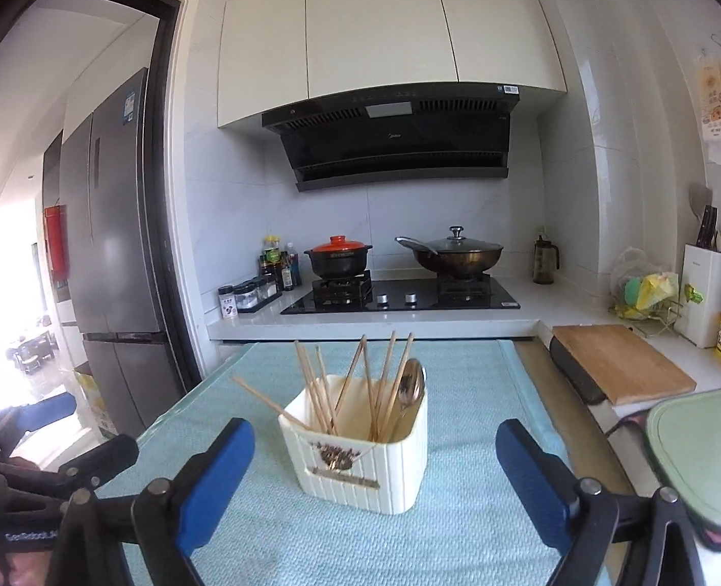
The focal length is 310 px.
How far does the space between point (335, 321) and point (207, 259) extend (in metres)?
0.511

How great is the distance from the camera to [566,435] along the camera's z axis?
1.263 feet

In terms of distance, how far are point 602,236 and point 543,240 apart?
1.241ft

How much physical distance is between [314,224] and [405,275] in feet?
1.551

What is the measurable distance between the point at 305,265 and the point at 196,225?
1.992 feet

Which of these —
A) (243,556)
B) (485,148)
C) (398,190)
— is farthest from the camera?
(398,190)

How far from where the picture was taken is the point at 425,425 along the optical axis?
14.29 inches

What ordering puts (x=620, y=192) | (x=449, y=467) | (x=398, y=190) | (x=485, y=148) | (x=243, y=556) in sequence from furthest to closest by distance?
(x=398, y=190)
(x=485, y=148)
(x=620, y=192)
(x=449, y=467)
(x=243, y=556)

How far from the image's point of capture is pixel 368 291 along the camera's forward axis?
3.828 feet

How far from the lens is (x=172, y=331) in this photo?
928 mm

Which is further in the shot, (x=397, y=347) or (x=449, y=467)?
(x=397, y=347)

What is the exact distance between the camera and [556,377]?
0.557m

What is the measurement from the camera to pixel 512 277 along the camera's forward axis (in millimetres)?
1245

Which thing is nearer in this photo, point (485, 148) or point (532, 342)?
point (532, 342)

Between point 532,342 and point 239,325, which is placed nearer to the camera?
point 532,342

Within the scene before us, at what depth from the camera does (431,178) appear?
4.095 feet

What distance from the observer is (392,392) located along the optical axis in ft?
1.229

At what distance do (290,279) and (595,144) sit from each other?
1.276m

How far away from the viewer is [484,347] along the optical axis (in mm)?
731

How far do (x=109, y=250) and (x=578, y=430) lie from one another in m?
1.530

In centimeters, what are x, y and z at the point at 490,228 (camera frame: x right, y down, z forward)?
(54.7, -28.5, 123.9)

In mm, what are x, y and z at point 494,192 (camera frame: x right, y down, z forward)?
(561, -443, 1200)

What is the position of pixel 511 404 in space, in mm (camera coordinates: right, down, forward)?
(276, 198, 499)
